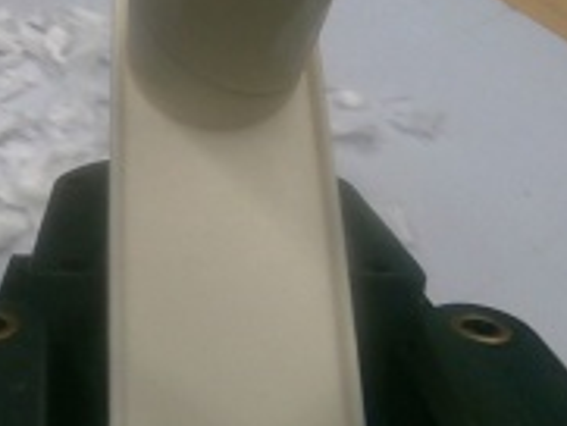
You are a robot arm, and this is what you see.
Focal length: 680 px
Point (311, 76) — depth?
0.099 m
How far from the camera would you say point (386, 255) is?
0.091 m
Point (274, 264) — depth?
0.082 m
Check whether the distance from the camera to point (176, 264) is below 0.041 m.
no
What's the z-distance of point (126, 198) from the camera?
0.083 m
Is it the case that point (512, 342) is closer to the camera than point (1, 227)?
yes
